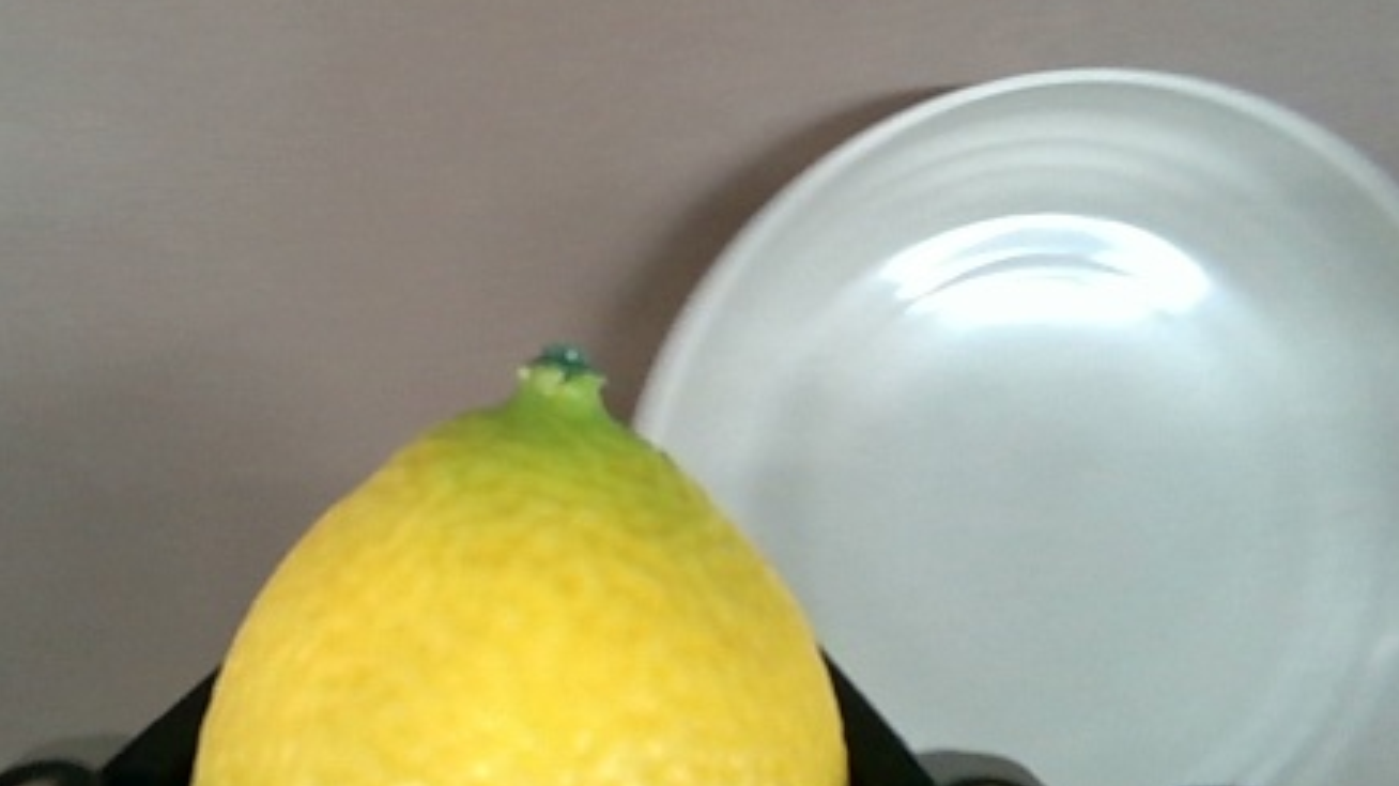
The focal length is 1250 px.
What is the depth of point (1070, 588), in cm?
26.9
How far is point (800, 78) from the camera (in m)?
0.268
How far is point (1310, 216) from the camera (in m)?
0.265
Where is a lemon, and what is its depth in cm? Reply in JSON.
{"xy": [521, 742], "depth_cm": 9.4}
